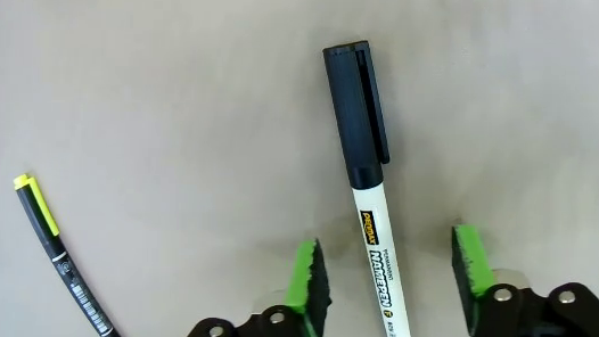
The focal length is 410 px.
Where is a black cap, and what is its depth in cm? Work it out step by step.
Position in the image: (350, 68)
Endpoints: (345, 45), (372, 186)
Size in the image = √((372 - 345)² + (186 - 45)²) = 144 px
Actual size ≈ 5.0 cm
Depth = focal length · actual size / size in the image = 410 · 5.0 / 144 = 14.2 cm
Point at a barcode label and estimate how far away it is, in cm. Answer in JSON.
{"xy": [93, 314], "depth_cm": 18.1}
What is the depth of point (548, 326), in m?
0.088
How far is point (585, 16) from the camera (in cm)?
13.3
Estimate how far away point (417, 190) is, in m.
0.153
